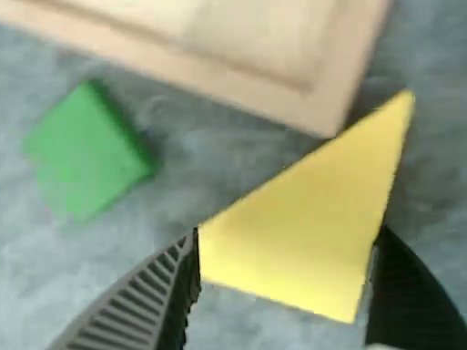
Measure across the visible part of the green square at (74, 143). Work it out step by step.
True size ≈ 4.2 cm
Edge pixels: (49, 110), (117, 198)
Size in the image = √((117 - 49)² + (198 - 110)²) = 111 px
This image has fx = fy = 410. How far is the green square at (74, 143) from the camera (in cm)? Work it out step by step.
Depth = focal length × true size / size in the image = 410 × 4.2 / 111 = 15.5 cm
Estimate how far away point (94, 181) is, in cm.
16.2
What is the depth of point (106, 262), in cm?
18.0
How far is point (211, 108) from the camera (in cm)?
14.8
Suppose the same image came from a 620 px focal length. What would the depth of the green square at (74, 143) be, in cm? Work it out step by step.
Depth = focal length × true size / size in the image = 620 × 4.2 / 111 = 23.5 cm
